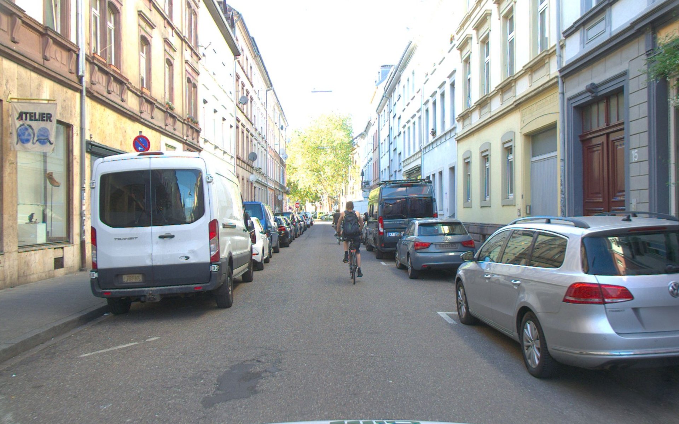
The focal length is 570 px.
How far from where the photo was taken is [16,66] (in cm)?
1122

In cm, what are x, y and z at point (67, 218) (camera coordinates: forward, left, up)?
(1377, 669, -23)

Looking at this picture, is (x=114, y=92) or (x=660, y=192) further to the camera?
(x=114, y=92)

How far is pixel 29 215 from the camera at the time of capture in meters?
13.1

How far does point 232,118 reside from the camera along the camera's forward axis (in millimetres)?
37311

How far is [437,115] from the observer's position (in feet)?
97.0

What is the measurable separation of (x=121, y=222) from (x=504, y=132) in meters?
13.4

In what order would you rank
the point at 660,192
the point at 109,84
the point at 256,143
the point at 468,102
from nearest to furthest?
the point at 660,192, the point at 109,84, the point at 468,102, the point at 256,143

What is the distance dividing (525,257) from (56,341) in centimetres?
617

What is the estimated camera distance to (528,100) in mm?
16119

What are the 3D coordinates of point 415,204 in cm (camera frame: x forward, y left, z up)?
(1898, -232, 12)

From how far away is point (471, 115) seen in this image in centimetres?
2265

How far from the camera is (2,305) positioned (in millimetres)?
9189

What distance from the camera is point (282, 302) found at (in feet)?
33.2

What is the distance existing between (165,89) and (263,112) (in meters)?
35.1

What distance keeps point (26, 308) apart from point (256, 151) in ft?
139

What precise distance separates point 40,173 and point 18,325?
6739mm

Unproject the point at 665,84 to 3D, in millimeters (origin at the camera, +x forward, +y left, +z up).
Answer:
(9933, -5569, 2053)

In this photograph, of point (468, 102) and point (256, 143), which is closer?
point (468, 102)

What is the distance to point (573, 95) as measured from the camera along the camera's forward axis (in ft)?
43.5

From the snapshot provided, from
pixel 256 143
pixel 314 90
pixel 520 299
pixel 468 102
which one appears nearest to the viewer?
pixel 520 299

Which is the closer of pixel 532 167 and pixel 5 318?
pixel 5 318

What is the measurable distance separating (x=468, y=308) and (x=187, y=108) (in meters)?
20.5
